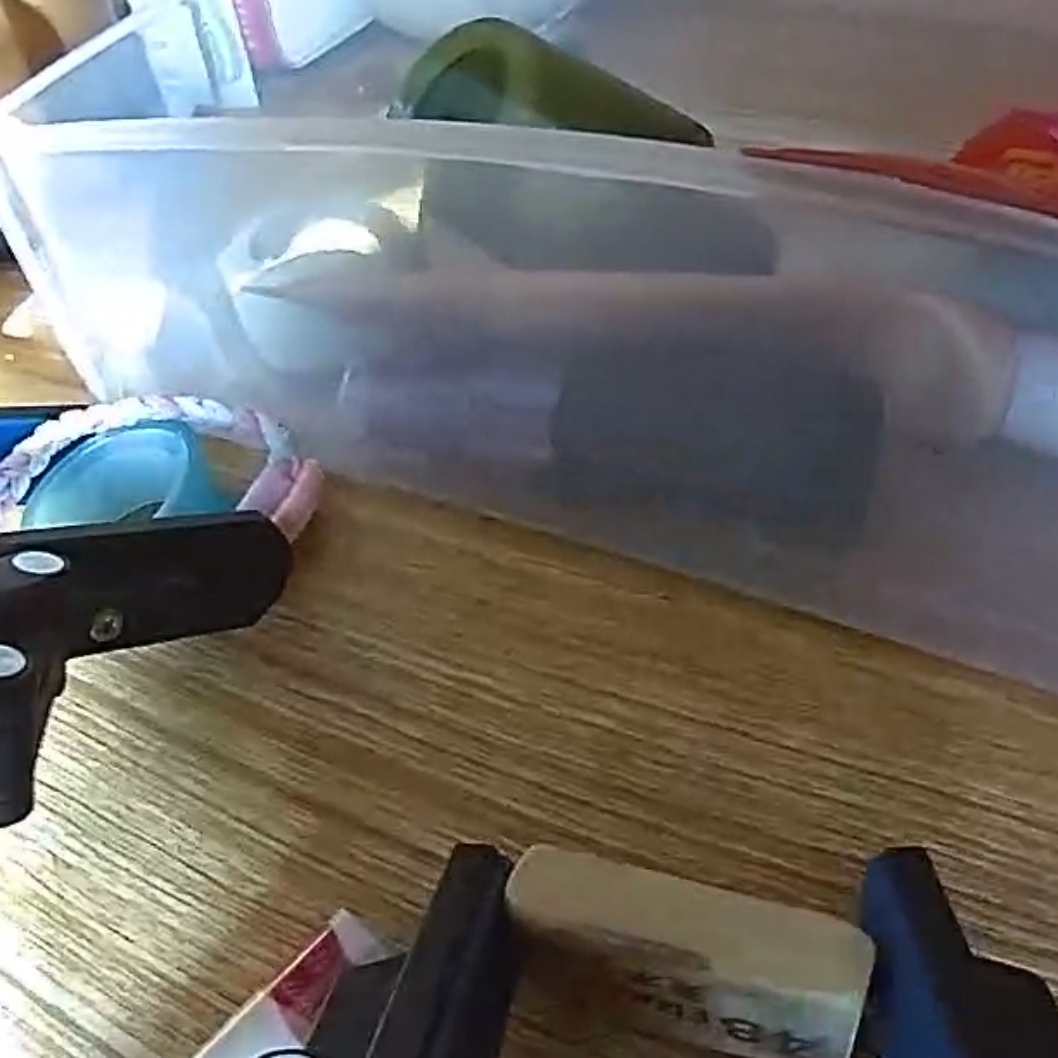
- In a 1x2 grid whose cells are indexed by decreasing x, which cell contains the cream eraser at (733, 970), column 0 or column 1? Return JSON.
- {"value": "column 0"}
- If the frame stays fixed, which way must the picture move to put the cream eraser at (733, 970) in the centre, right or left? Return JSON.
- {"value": "left"}
